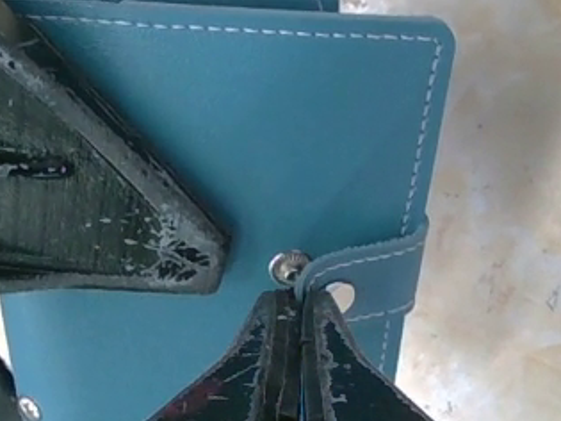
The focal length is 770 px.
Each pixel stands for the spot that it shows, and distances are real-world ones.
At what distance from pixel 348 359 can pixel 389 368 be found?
61 millimetres

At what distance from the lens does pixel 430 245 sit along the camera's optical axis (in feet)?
0.79

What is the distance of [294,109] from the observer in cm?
13.7

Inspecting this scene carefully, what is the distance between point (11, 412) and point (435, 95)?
0.25 metres

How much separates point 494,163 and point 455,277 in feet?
0.12

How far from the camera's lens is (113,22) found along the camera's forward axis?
0.424 feet

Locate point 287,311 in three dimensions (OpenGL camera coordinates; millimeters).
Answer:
(1, -17, -130)

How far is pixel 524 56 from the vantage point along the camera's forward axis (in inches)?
8.99

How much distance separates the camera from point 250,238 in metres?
0.15

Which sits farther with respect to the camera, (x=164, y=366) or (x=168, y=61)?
(x=164, y=366)

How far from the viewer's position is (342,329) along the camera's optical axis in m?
0.12

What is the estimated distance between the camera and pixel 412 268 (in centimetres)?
15.3

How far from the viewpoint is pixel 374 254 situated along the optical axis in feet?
0.48

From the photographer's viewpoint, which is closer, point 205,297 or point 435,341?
point 205,297

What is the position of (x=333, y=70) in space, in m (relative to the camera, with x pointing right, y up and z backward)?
(0.010, 0.024, -0.134)

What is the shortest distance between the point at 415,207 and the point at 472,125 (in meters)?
0.10

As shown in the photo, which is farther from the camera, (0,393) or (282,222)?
(0,393)

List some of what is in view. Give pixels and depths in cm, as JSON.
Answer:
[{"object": "card holder", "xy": [276, 125], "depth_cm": 13.8}]
